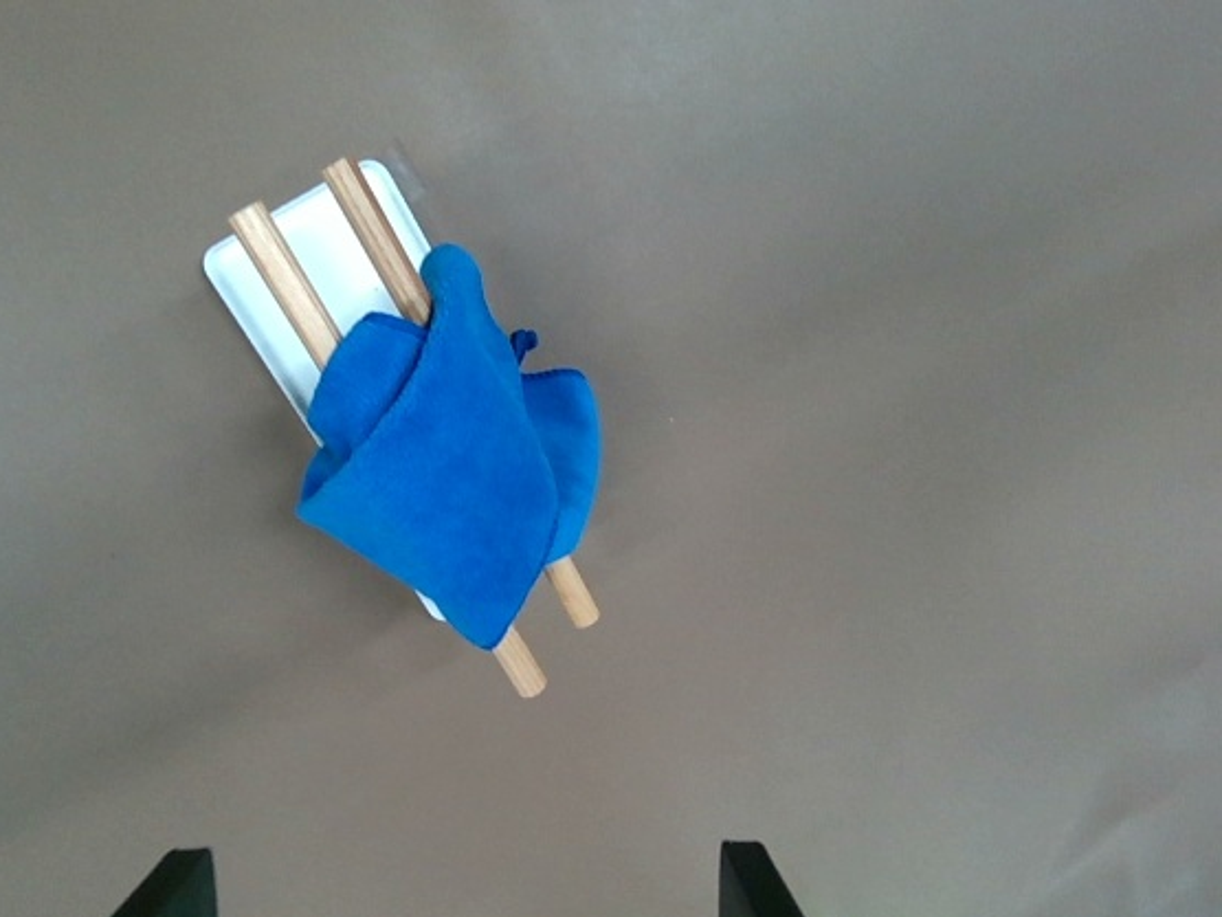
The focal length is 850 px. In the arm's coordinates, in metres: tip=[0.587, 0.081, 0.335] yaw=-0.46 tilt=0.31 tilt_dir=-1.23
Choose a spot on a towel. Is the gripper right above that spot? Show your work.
Towel: at (453, 471)
Where the gripper would land: (389, 544)
Error right in the picture ≈ 0.028 m
Error up in the picture ≈ 0.029 m
Picture right, in the arm's axes = (cos(yaw), sin(yaw)) = (cos(-0.46), sin(-0.46)) = (0.896, -0.444)
Picture up, in the arm's axes = (-sin(yaw), cos(yaw)) = (0.444, 0.896)
Move = error right · picture right + error up · picture up = 0.028 · (0.896, -0.444) + 0.029 · (0.444, 0.896) = (0.038, 0.014) m
New position = tip + move = (0.587, 0.081) + (0.038, 0.014) = (0.625, 0.095) m
Length of the move = √(0.038² + 0.014²) = 0.040 m
Lined up (within 0.02 m)? 0.040 ≥ 0.02, so no
